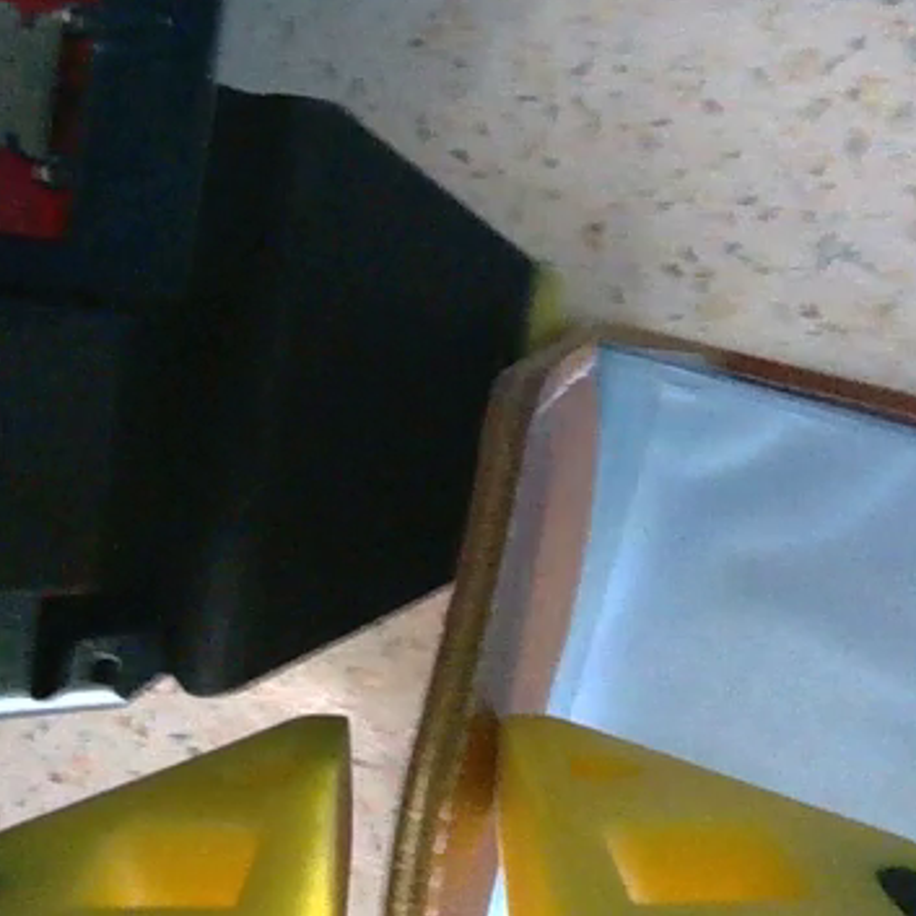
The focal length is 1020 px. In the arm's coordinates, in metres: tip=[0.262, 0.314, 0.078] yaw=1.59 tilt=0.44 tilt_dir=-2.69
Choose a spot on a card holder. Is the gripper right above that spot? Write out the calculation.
Card holder: at (821, 585)
Spot straight below the gripper: (423, 764)
Error right in the image ≈ 0.046 m
Error up in the image ≈ 0.002 m
Image right, in the arm's axes = (cos(yaw), sin(yaw)) = (cos(1.59), sin(1.59)) = (-0.019, 1.000)
Image up, in the arm's axes = (-sin(yaw), cos(yaw)) = (-1.000, -0.019)
Move = error right × image right + error up × image up = 0.046 × (-0.019, 1.000) + 0.002 × (-1.000, -0.019) = (-0.003, 0.046) m
New position = tip + move = (0.262, 0.314) + (-0.003, 0.046) = (0.259, 0.360) m
Distance to move = √((-0.003)² + 0.046²) = 0.046 m
Lined up (within 0.02 m)? 0.046 ≥ 0.02, so no
